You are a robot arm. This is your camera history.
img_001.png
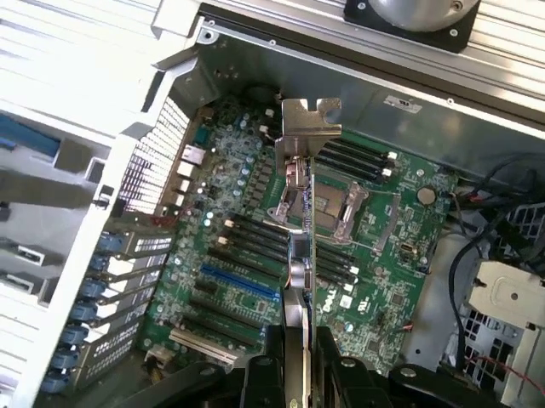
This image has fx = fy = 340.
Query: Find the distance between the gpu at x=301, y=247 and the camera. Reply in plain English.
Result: Depth: 14.0 centimetres.
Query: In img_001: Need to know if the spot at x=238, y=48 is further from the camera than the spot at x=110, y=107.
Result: no
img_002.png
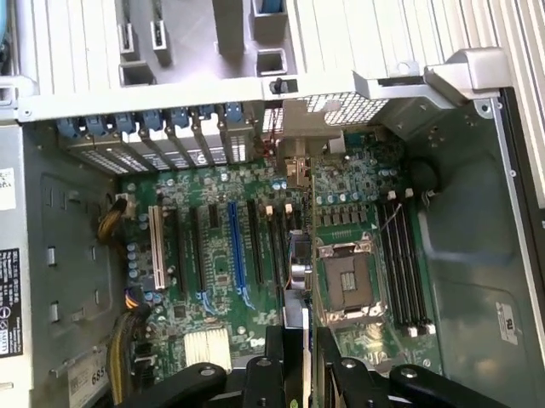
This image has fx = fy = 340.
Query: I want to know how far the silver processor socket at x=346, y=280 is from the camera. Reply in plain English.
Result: 36.6 centimetres, roughly.
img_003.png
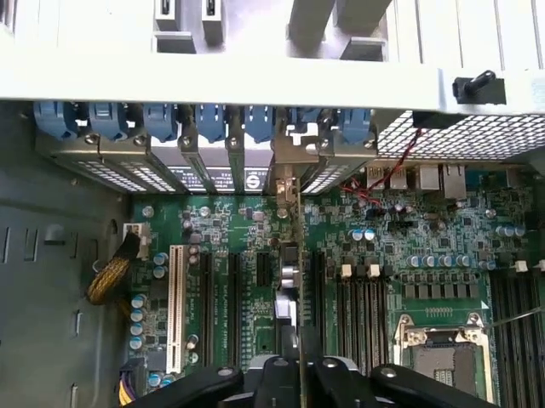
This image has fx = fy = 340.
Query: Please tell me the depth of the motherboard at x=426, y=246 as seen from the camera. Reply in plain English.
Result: Approximately 26.3 centimetres.
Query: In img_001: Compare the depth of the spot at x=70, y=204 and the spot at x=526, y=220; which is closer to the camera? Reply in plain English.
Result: The spot at x=526, y=220 is closer to the camera.
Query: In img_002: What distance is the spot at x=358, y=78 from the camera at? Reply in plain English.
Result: Maybe 23.8 centimetres.
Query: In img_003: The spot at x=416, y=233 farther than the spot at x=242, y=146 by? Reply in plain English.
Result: Around 11.5 centimetres, I think.
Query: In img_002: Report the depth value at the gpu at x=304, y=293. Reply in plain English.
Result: Roughly 13.6 centimetres from the viewpoint.
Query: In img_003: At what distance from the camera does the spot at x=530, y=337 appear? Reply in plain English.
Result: It's 26.0 centimetres away.
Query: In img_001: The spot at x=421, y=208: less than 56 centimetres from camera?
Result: yes
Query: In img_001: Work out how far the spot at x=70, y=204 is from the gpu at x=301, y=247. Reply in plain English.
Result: That's roughly 38.3 centimetres.
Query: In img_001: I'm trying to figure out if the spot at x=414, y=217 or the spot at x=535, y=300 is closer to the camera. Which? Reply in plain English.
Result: Closer: the spot at x=535, y=300
